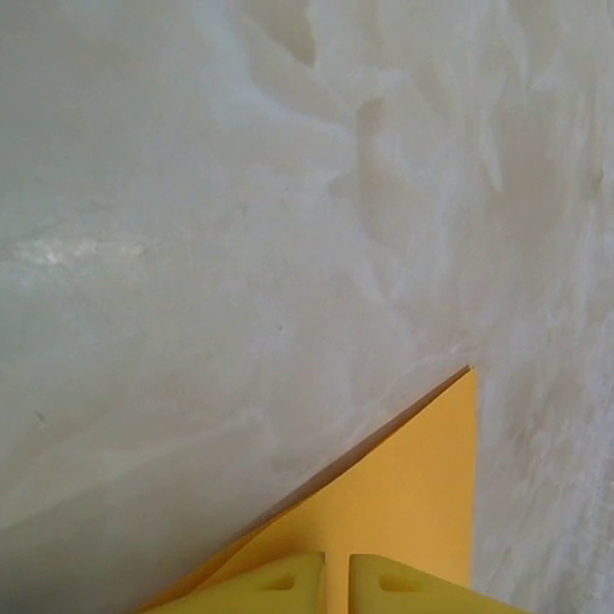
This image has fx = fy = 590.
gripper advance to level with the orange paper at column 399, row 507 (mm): 29
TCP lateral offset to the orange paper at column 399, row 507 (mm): right by 13
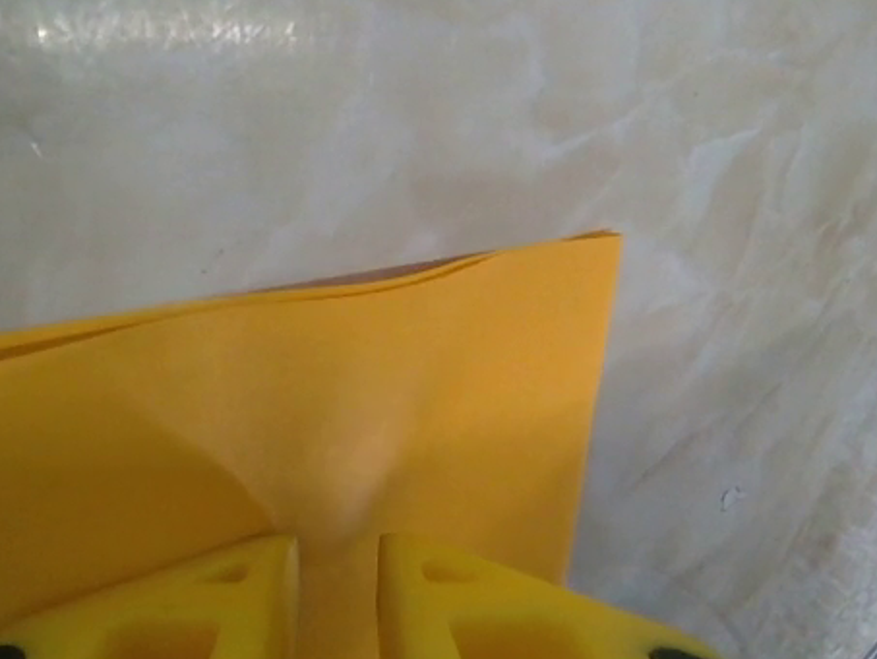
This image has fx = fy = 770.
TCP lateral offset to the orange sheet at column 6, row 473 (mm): left by 28
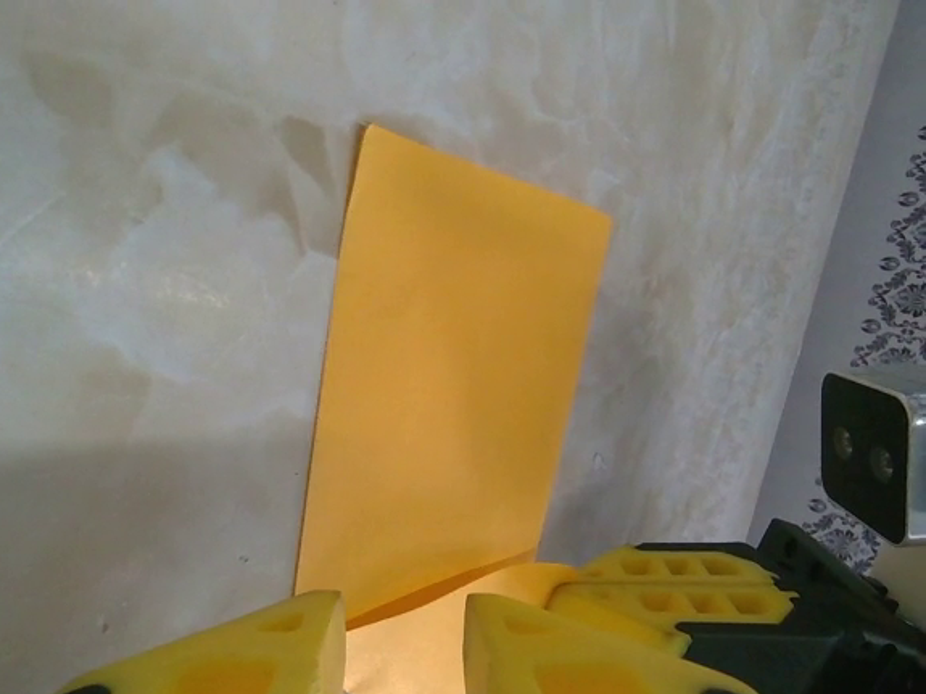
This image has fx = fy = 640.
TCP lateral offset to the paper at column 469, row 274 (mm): right by 14
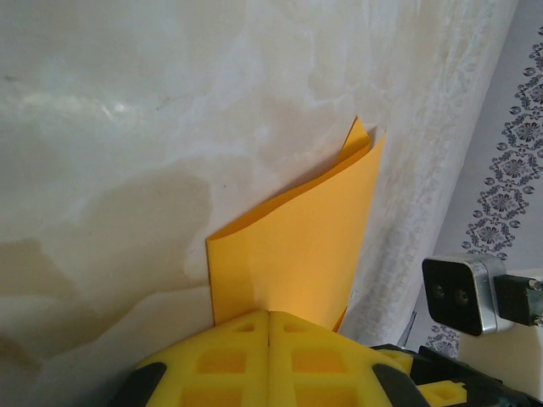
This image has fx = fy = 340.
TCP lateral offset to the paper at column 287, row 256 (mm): right by 5
